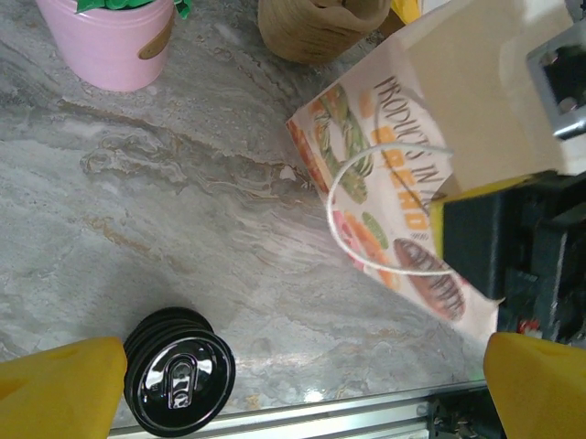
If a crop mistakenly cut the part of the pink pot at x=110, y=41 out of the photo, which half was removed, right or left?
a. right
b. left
b

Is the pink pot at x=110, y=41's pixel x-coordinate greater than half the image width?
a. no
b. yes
a

